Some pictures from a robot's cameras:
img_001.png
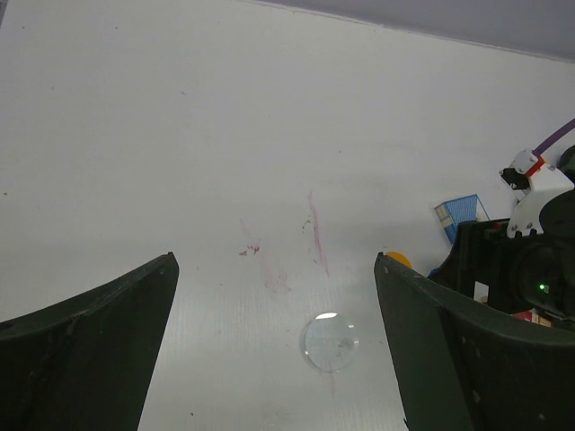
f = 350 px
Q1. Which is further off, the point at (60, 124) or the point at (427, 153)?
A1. The point at (427, 153) is more distant.

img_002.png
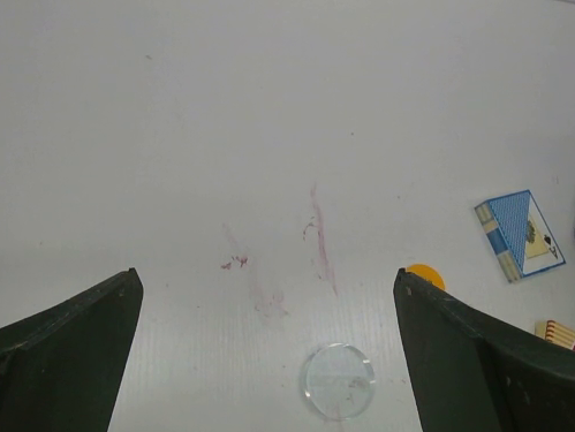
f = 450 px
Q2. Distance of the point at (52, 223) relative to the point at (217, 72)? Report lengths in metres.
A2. I get 0.229 metres.

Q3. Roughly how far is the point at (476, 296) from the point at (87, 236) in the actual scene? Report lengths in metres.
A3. Close to 0.380 metres.

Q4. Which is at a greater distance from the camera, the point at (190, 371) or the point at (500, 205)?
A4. It would be the point at (500, 205).

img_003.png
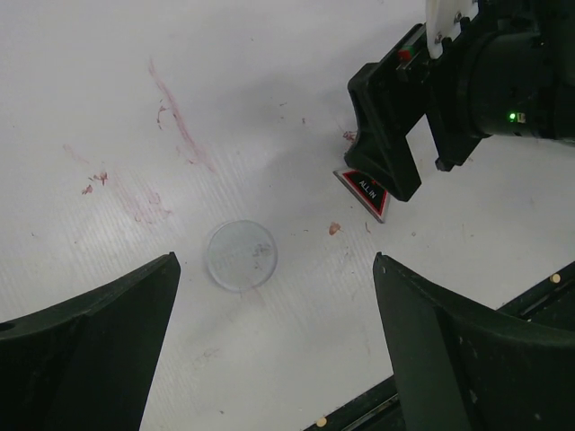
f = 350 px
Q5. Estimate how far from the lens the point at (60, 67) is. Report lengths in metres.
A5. Approximately 0.289 metres.

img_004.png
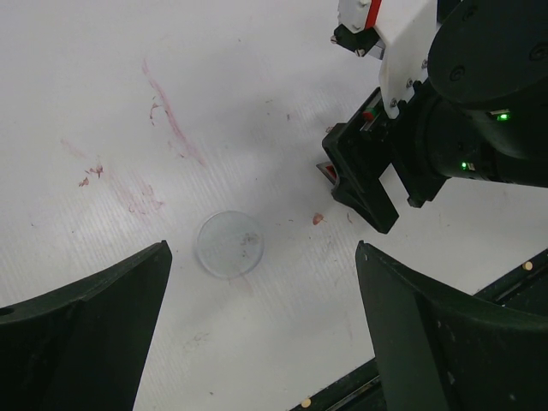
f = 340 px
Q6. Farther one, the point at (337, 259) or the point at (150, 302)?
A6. It's the point at (337, 259).

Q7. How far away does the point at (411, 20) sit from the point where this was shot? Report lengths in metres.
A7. The point at (411, 20) sits about 0.190 metres away.

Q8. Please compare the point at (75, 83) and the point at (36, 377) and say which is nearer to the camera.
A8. I'd say the point at (36, 377).

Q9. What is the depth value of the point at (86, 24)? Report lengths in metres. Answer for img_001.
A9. Depth: 0.479 metres.

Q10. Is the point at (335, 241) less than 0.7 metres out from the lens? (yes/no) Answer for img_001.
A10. Yes

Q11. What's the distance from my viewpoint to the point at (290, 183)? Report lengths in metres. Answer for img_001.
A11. 0.463 metres or so.

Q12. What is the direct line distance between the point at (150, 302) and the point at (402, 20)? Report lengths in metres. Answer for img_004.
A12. Approximately 0.196 metres.

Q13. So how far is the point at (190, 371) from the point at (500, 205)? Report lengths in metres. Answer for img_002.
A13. It comes to 0.361 metres.

